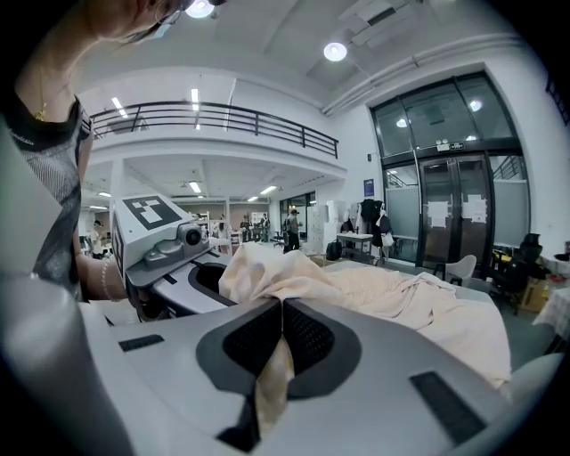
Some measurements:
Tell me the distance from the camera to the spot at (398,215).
Roughly 2.78 meters.
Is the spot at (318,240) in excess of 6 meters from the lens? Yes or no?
No.
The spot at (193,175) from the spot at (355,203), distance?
Roughly 4.60 meters.
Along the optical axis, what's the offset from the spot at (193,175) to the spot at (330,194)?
Roughly 1.03 meters.
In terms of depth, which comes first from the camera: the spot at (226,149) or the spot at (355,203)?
The spot at (226,149).
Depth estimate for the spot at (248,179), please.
Roughly 4.32 meters.
